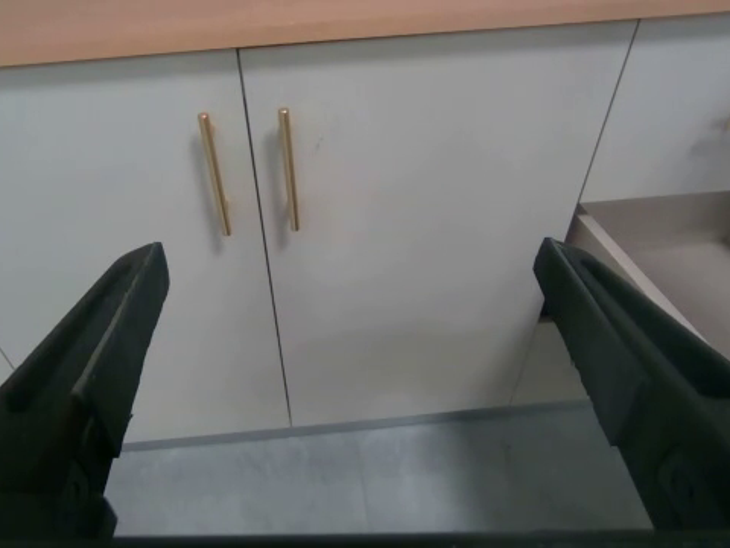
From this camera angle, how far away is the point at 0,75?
1.453 ft

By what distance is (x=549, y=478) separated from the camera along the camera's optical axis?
0.95 metres

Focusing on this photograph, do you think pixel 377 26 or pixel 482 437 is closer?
pixel 377 26

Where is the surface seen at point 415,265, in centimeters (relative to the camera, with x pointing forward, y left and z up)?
(68.7, -6.6, 1.1)

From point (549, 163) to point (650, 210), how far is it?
0.28 m

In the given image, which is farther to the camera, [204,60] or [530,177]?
[530,177]

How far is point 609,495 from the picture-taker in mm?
932

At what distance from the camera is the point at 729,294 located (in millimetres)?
804

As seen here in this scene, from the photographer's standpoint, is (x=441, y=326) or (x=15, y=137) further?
(x=441, y=326)

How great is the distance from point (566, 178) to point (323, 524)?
676 mm

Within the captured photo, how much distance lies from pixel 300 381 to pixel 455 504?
368 millimetres

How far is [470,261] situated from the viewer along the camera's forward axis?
700 millimetres

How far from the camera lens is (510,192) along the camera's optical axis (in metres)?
0.64

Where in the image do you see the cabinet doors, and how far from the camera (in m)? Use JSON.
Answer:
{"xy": [253, 230], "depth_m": 0.606}

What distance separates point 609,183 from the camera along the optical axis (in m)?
0.66

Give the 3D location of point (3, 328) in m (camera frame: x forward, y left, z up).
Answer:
(0.627, 0.490, -0.073)

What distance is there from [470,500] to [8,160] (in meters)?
0.88

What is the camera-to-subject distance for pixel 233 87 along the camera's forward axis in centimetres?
49.2
